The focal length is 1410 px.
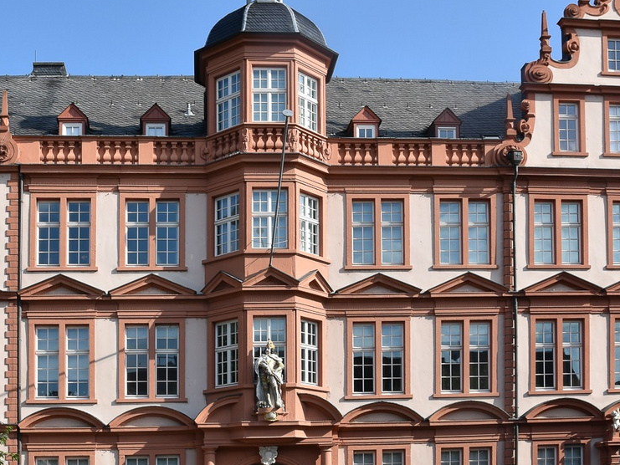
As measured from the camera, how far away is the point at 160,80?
46.4 metres

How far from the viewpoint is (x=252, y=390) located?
3941 centimetres

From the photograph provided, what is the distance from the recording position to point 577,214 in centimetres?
4325

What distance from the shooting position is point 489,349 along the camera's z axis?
42205 mm

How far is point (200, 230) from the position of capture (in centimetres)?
4123

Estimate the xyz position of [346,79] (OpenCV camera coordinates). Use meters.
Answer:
(1.24, -5.13, 47.32)

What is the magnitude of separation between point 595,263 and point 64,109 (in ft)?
55.2

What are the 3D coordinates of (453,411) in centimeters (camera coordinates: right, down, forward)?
(419, 524, 4159)

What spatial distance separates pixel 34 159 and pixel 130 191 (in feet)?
9.72

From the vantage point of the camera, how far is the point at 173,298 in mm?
40687

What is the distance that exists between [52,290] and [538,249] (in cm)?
1458

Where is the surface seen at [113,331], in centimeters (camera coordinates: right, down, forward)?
(-567, 286, 4060)

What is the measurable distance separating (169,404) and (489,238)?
35.3 ft

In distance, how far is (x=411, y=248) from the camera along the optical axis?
138 feet

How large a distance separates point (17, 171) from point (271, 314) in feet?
28.1

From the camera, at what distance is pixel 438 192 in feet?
139

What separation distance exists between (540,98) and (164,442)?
1550 centimetres

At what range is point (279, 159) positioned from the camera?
132 feet
